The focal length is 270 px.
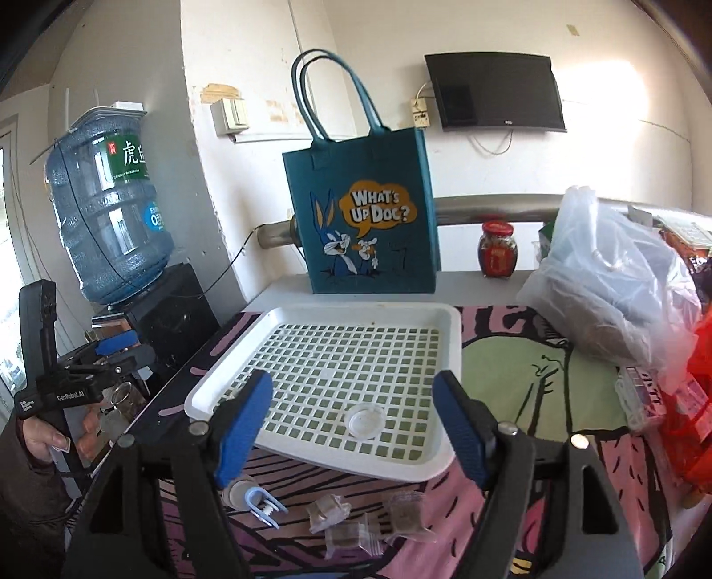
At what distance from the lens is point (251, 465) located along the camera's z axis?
0.240 meters

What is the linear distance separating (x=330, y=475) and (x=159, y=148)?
726 mm

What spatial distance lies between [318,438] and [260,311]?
0.355 m

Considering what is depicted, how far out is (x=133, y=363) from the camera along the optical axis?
0.172 m

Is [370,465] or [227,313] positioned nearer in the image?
[370,465]

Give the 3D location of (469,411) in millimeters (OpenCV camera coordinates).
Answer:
(40, 38, 82)

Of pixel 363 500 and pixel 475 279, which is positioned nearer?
pixel 363 500

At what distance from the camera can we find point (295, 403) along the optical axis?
299 millimetres

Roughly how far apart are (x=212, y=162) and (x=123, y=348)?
0.441 metres

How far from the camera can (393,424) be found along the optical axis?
25.2 cm

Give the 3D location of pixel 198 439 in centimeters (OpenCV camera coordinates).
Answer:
(-4.9, 4.4, 6.8)

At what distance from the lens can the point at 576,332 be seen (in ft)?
0.872

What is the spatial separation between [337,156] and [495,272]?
369 mm

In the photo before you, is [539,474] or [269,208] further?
[269,208]

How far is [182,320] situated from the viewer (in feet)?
1.700

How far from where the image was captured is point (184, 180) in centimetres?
49.1

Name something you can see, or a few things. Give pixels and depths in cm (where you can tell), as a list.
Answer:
- shallow round translucent lid (366,420): 25.9 cm
- red-lidded glass jar (497,250)
- lumpy translucent plastic bag (614,276)

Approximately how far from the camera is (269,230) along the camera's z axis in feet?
2.135
